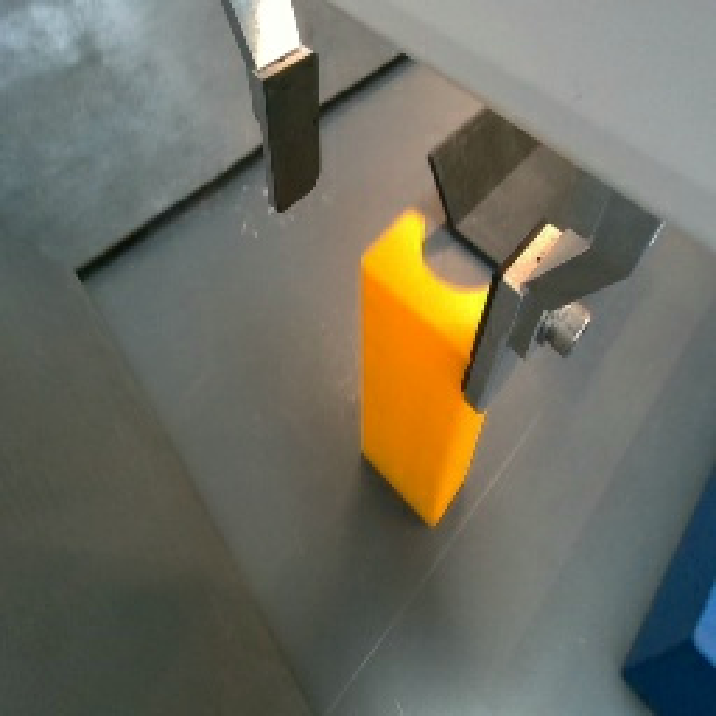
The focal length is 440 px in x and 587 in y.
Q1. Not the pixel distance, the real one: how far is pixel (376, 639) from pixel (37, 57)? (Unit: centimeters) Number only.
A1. 32.5

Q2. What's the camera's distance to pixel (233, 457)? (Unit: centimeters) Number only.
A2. 22.9

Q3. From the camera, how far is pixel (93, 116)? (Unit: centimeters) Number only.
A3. 28.7

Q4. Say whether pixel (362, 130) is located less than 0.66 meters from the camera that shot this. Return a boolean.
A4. True

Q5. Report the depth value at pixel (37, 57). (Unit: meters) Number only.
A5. 0.274

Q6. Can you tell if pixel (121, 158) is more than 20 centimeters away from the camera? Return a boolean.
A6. True

